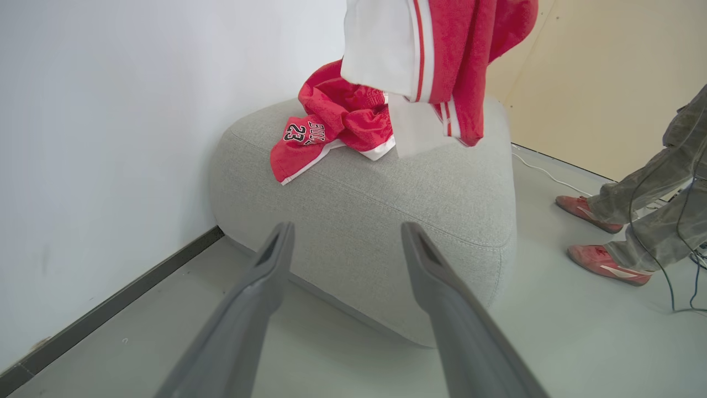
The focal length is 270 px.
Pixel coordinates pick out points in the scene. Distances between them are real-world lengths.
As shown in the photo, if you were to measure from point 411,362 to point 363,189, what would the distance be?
38.6cm

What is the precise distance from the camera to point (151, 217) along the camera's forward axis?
1.572ft

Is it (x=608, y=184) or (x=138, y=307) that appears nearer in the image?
(x=138, y=307)

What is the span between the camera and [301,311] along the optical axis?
565 millimetres

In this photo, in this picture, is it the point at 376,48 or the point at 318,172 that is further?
the point at 318,172

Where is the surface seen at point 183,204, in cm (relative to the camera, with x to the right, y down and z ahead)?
(-34.3, 2.4, 53.3)

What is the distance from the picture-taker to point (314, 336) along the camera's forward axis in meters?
0.532

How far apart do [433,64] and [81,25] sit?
38.7 centimetres

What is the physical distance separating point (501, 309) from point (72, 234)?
88.6cm

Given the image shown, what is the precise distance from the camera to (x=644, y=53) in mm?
1344

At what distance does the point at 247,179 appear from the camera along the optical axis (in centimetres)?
45.4

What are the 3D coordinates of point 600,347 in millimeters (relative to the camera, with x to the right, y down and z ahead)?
(629, 396, 652)

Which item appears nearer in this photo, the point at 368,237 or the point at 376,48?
the point at 376,48

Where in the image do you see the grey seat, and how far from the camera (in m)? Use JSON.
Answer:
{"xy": [386, 215], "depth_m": 0.387}

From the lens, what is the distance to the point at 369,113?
0.425 m

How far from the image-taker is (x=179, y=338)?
46.8cm

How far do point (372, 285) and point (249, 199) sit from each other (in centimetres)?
25.2

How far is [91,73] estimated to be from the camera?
310 mm
